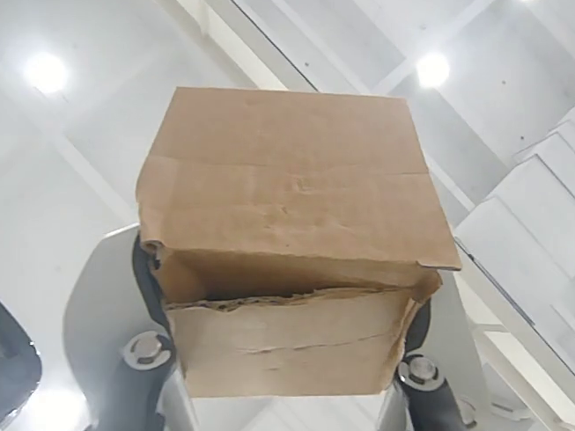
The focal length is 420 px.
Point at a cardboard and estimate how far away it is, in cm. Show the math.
Position in the image: (293, 224)
Edge pixels: (143, 243), (452, 237)
Size in pixels = √((452 − 143)² + (243 − 237)²) = 309 px
True size ≈ 7.5 cm
Distance = focal length × true size / size in pixels = 420 × 7.5 / 309 = 10.2 cm
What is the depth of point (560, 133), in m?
5.872
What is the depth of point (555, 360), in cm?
570.2
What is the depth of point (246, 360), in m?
0.121
